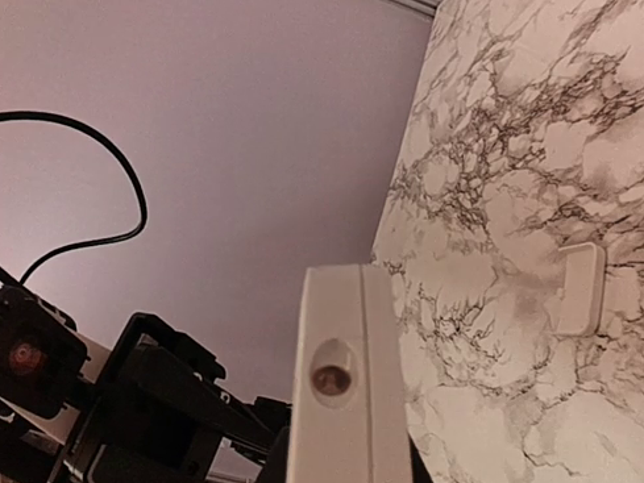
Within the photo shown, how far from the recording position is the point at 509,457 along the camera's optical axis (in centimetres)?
26.2

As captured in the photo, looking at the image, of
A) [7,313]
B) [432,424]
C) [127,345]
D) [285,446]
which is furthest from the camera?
[432,424]

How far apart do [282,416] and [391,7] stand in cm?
75.8

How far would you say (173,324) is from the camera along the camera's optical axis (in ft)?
2.566

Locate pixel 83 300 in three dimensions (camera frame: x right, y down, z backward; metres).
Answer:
(-0.439, 0.114, -0.757)

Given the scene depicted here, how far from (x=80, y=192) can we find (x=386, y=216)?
21.42 inches

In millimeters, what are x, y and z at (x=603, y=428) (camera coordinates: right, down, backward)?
(147, 101, -194)

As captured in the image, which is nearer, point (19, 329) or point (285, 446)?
point (285, 446)

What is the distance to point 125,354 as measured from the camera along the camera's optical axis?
0.195 m

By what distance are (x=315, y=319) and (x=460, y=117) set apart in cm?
50.2

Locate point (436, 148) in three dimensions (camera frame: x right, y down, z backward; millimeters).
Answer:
(150, -121, -573)

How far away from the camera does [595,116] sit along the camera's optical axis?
265 mm

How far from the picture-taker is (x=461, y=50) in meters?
0.563

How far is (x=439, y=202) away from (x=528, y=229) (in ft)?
0.660

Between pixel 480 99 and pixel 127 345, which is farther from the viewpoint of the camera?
pixel 480 99

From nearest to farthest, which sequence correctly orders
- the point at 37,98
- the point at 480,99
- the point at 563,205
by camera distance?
the point at 563,205 < the point at 480,99 < the point at 37,98

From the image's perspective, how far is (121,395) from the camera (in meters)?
0.175

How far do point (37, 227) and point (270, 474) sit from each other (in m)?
0.846

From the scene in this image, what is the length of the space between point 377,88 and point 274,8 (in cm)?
25.1

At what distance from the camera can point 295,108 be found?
2.598ft

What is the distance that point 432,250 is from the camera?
0.497 metres

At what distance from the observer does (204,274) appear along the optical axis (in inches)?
30.87

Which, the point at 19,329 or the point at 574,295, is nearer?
the point at 19,329
